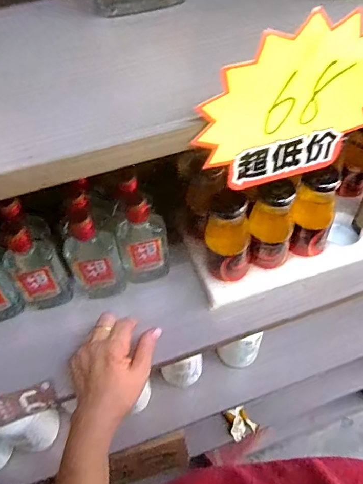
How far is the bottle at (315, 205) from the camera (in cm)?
47.4
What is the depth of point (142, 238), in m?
0.48
